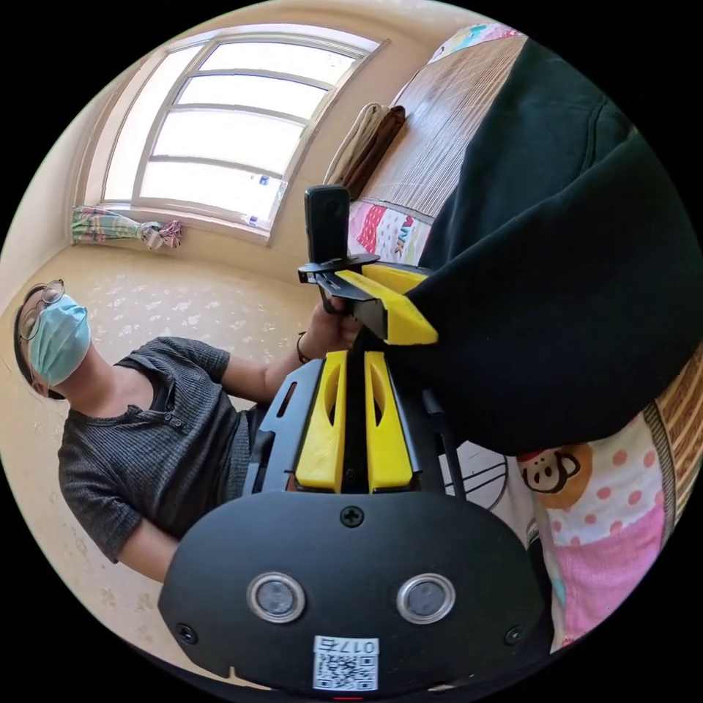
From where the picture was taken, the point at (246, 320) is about one hundred thirty centimetres away.
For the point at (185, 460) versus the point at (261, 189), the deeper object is the point at (261, 189).
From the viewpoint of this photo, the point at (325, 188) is fifteen centimetres away.
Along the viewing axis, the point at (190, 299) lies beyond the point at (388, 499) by one hundred seven centimetres.
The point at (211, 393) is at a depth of thirty-three centimetres.
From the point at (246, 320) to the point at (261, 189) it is one hundred twenty-five centimetres.
